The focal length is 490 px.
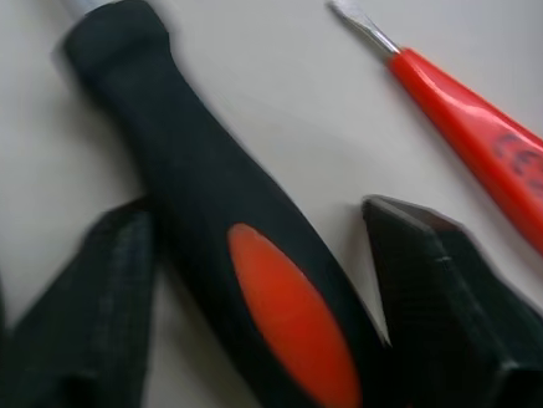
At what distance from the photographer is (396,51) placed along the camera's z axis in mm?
115

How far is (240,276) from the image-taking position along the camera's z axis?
0.276 ft

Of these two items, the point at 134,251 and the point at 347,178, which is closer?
the point at 134,251

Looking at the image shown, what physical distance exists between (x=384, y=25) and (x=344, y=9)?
0.011 metres

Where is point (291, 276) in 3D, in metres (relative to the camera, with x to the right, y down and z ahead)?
(0.003, 0.013, 0.085)

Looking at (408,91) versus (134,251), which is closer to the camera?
(134,251)

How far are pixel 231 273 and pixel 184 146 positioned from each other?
2.4 cm

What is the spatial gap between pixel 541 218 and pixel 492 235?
10 millimetres

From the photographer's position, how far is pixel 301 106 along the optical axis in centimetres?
11.0

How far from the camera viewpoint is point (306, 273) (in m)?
0.086

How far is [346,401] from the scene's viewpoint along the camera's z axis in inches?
3.15

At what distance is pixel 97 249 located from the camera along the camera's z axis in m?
0.074

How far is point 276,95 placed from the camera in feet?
0.355

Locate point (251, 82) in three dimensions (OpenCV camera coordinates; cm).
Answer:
(-0.4, -2.7, 10.7)

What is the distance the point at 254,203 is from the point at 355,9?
6.2 cm

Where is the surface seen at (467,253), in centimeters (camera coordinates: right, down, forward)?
(2.9, 0.7, 7.5)

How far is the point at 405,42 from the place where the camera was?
4.66 inches

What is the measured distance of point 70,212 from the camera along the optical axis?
0.306 ft

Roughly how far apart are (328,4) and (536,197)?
0.064 m

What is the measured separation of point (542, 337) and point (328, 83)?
70 mm
